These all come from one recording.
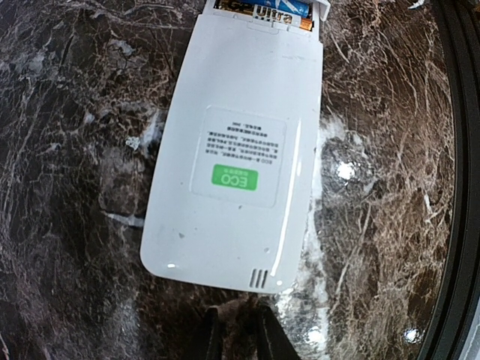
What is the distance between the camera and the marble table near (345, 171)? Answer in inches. The marble table near (345, 171) sits about 4.2 inches away.
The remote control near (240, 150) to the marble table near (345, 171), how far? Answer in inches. Looks like 2.1 inches.
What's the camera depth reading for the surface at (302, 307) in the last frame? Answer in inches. Its depth is about 3.9 inches.
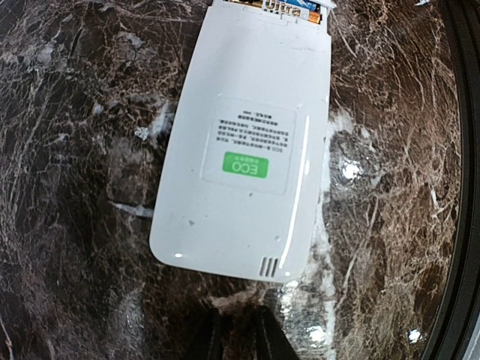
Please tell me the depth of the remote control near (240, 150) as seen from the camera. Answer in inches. It's 3.3 inches away.
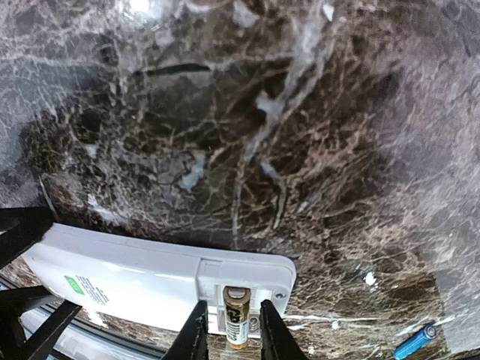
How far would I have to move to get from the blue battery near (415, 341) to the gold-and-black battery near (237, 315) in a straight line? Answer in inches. Roughly 5.2 inches.
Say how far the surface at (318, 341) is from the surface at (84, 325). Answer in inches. About 9.4 inches.
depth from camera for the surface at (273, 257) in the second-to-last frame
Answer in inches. Approximately 3.2 inches.
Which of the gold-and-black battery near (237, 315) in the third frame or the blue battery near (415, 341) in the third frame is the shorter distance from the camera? Going with the gold-and-black battery.
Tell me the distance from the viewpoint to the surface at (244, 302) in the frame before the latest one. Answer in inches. It's roughly 3.8 inches from the lens.
